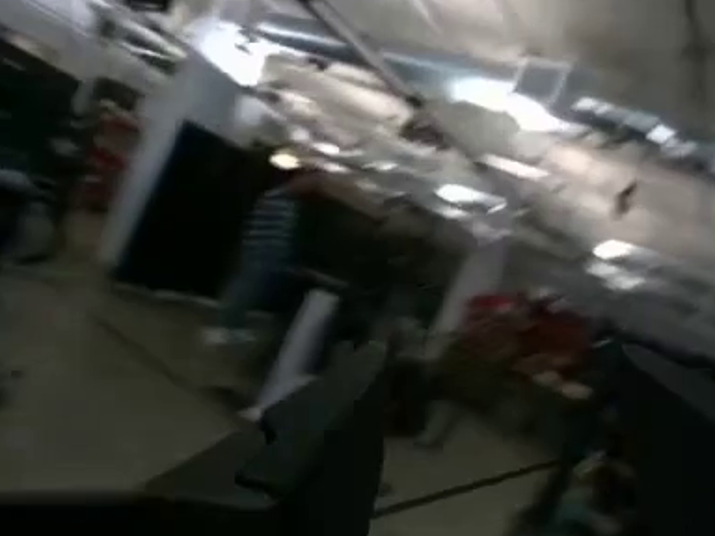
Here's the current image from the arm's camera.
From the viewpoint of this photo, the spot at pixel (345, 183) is 4.41 m away.
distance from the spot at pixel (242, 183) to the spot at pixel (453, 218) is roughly 1.59 m
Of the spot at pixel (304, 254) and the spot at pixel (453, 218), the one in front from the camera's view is the spot at pixel (304, 254).
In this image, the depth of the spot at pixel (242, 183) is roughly 4.63 m.
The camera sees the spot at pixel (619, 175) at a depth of 3.92 m.
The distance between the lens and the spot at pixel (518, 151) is 4.10 m.
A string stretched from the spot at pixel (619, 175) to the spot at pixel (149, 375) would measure 3.13 m.
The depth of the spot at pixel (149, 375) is 3.16 m.
